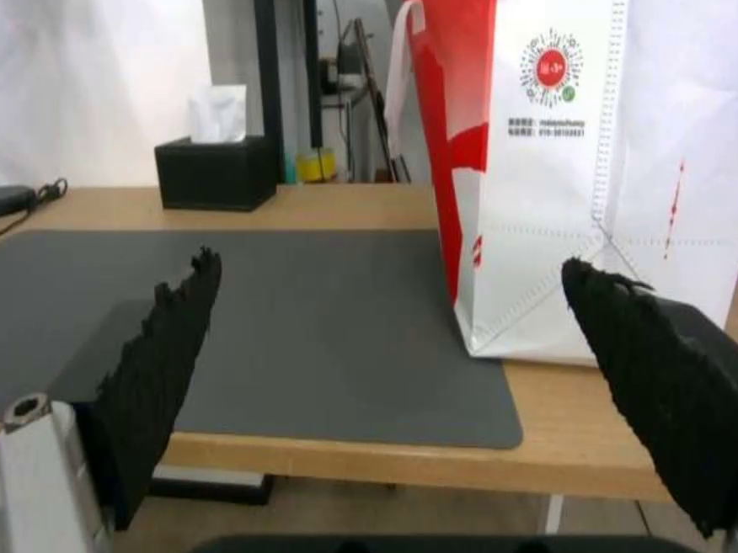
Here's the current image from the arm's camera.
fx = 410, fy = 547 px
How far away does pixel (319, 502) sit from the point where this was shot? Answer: About 128.2 centimeters
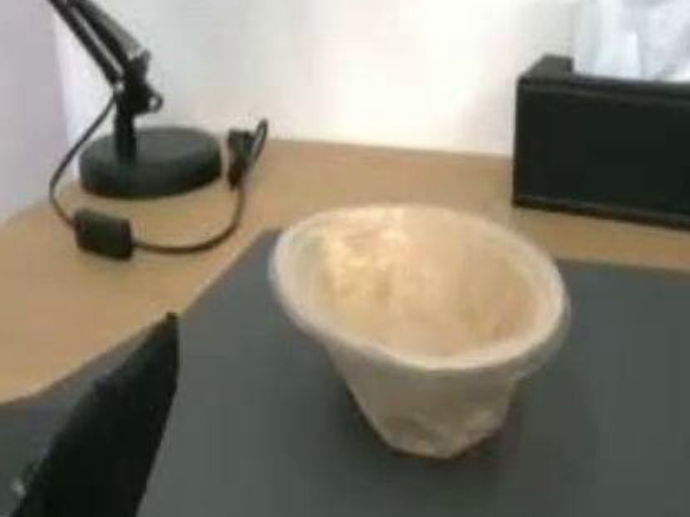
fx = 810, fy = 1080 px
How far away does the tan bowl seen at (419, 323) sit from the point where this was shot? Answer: About 51.8 centimeters
